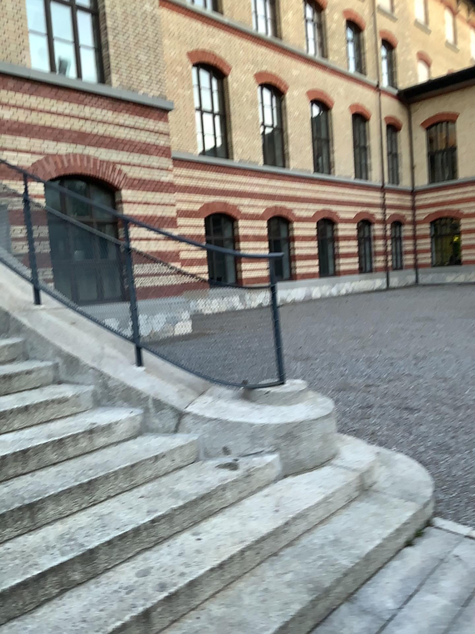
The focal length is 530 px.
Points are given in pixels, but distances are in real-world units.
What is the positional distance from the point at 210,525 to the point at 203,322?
4.28 feet

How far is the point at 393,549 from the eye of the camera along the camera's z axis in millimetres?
2650

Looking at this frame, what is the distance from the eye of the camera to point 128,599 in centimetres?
200

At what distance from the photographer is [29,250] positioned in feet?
13.7

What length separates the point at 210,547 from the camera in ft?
7.59

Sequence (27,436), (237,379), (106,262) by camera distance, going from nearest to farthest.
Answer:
(27,436)
(237,379)
(106,262)

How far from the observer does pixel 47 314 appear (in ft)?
12.2

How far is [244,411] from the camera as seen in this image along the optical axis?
10.3ft

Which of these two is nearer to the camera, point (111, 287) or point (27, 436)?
point (27, 436)

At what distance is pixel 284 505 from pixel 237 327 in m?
1.16

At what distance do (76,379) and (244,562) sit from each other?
158cm

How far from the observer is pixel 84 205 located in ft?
12.0

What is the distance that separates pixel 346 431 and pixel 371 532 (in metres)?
1.94

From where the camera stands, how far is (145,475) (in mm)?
2730

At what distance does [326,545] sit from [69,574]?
120cm

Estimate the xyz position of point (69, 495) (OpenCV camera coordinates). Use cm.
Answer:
(-78, 87, 246)

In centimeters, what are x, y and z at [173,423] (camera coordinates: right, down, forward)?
(-37, 67, 310)

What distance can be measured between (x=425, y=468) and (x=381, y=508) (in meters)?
1.11

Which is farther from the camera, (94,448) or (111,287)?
(111,287)

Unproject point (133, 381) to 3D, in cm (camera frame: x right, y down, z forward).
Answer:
(-63, 44, 323)

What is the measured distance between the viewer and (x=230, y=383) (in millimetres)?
3439

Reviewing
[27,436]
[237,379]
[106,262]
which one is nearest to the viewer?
[27,436]
